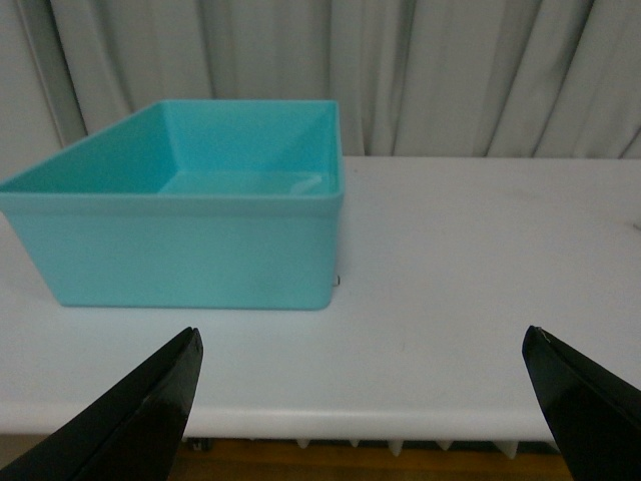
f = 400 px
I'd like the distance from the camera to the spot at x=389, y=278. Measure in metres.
~0.388 m.
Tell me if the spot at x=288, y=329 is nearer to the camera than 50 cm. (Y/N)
Y.
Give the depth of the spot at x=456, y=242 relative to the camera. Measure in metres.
~0.458 m.
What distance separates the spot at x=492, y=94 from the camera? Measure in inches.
~23.6 in.
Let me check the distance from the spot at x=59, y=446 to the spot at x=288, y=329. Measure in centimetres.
~26.5 cm.
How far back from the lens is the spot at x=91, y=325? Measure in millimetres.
~330 mm.
